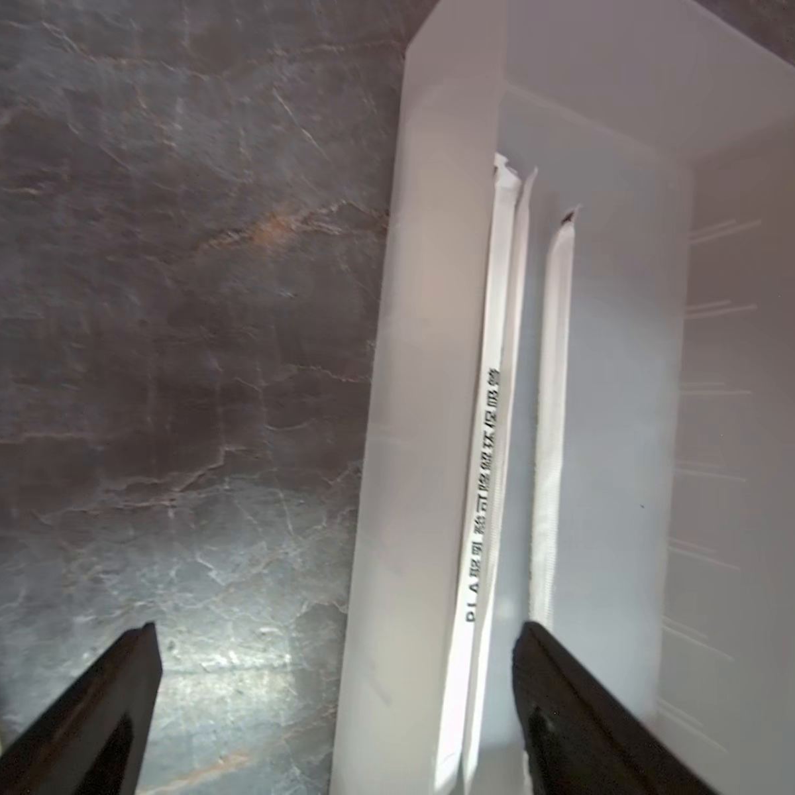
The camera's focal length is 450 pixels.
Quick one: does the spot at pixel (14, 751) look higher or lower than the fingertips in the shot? lower
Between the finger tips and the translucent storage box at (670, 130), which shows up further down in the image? the finger tips
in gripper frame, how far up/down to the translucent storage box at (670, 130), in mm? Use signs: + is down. -97
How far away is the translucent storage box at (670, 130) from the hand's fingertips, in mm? 248
